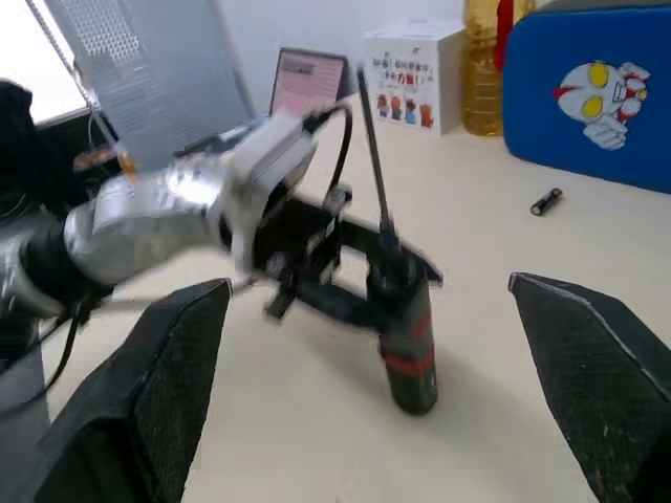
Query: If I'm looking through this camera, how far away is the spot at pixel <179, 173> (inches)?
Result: 10.2 inches
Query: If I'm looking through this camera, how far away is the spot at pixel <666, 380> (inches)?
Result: 2.3 inches
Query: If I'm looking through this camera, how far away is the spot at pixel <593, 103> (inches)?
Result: 17.9 inches
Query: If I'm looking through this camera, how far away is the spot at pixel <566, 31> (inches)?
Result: 17.5 inches
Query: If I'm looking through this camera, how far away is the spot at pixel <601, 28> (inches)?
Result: 16.6 inches
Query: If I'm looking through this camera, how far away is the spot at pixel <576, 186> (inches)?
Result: 19.4 inches
